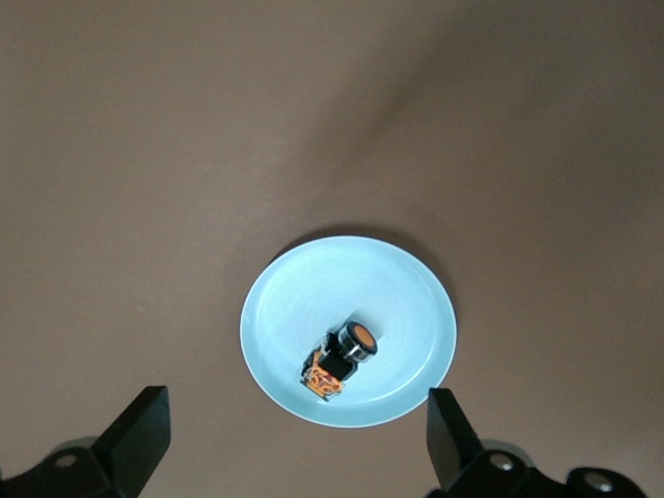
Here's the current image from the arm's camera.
Point to the light blue plate, then give the depth in mm. Answer: (301, 299), 381 mm
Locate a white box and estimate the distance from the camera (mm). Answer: white box not visible
